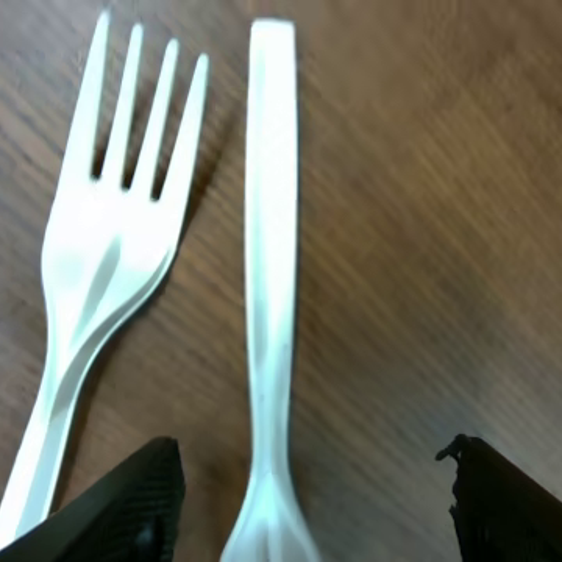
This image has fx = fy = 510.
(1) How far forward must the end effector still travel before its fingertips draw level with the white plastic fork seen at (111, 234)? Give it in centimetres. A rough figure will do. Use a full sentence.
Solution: Measured along the approach axis, the fingertips are short of the white plastic fork seen at (111, 234) by 3 centimetres.
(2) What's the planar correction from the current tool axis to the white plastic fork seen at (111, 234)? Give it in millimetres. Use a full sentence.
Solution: Aligning the claw with the white plastic fork seen at (111, 234) in the gripper frame takes 45 millimetres to the left and 33 millimetres up.
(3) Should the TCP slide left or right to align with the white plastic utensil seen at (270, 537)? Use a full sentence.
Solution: With the gripper as reference, the white plastic utensil seen at (270, 537) sits to the left.
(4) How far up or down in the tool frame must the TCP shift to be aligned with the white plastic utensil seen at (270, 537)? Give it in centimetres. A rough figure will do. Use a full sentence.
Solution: The up/down offset of the white plastic utensil seen at (270, 537) from the tool axis, in gripper coordinates, is 4 centimetres down.
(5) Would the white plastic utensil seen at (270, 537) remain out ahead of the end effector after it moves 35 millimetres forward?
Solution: no
